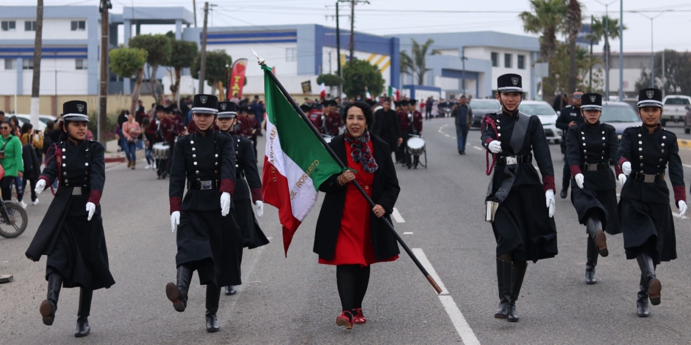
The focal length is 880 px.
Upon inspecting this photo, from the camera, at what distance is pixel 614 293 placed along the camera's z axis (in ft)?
26.8

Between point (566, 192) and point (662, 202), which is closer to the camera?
point (662, 202)

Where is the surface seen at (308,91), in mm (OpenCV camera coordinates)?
(-2543, -5612, 60812)

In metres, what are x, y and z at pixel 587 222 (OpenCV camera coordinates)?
(2.35, 0.49, 8.54)

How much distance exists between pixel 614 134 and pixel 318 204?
25.9 feet

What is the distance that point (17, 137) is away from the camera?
15.5 meters

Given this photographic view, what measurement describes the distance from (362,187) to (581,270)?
3524 millimetres

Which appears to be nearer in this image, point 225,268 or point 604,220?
point 225,268

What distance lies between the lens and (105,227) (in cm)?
1351

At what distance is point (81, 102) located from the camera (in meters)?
7.30

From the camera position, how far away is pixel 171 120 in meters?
22.2

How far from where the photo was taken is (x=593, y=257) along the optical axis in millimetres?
8664

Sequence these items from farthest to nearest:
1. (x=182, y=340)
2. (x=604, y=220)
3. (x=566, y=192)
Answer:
1. (x=566, y=192)
2. (x=604, y=220)
3. (x=182, y=340)

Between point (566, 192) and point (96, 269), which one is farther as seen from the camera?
point (566, 192)

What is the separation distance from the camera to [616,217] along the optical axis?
29.1 ft

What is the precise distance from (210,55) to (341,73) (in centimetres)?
1087

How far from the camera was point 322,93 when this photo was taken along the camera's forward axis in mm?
46438

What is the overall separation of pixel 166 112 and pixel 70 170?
50.9 feet

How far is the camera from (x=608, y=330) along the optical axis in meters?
6.74

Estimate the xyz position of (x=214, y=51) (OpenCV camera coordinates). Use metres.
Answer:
(-9.83, -9.10, 66.00)

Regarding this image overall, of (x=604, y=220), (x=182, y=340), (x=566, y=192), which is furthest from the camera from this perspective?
(x=566, y=192)

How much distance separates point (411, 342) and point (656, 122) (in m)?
3.12

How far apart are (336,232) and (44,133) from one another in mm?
16206
